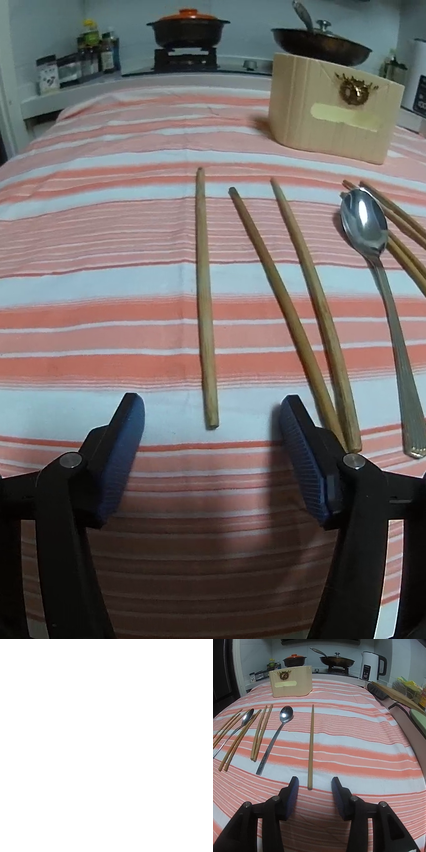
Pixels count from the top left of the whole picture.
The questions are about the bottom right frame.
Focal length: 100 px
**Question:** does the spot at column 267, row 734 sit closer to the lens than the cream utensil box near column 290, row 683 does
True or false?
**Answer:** true

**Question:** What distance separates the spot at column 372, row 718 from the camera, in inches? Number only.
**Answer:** 9.7

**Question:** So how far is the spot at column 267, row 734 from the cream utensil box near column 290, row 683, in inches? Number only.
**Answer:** 9.9

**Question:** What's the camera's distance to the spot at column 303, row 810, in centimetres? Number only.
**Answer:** 9.7

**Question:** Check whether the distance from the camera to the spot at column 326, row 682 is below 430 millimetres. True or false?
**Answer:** false

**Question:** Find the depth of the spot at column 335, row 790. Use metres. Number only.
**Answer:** 0.101

